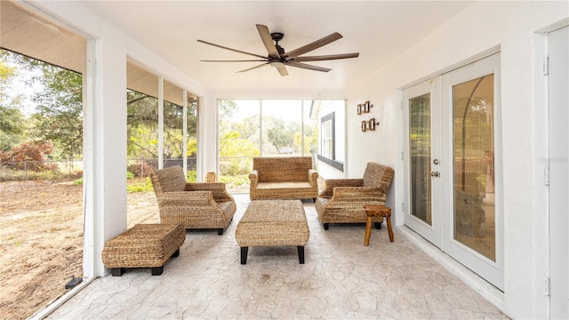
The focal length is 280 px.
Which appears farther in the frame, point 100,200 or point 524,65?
point 100,200

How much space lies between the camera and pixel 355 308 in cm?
209

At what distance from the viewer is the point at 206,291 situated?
93.1 inches

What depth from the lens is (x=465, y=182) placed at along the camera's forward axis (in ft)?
8.94

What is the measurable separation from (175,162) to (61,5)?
2.77 m

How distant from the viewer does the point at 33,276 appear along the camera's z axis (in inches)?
82.0

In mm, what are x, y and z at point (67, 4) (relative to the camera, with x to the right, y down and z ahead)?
(-1731, -1236, 2270)

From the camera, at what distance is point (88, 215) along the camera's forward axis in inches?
102

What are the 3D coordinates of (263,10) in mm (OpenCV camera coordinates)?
(-185, -1330, 2529)

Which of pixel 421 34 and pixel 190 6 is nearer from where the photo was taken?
pixel 190 6

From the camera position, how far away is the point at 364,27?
292 cm

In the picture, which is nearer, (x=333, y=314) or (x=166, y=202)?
(x=333, y=314)

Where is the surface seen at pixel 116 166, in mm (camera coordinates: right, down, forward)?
(-1710, 68, 2893)

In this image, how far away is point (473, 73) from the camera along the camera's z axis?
2.54 metres

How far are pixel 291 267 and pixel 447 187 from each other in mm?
1801

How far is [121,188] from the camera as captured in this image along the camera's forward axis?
9.82 ft

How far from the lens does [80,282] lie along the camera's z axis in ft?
8.15

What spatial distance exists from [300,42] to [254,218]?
209cm

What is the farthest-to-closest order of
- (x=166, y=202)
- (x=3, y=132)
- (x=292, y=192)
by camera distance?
1. (x=292, y=192)
2. (x=166, y=202)
3. (x=3, y=132)

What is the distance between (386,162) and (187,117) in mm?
3593

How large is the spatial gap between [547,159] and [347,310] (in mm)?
1651

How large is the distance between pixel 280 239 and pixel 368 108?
3.20m

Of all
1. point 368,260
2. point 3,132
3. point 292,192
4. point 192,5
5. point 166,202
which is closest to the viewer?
point 3,132
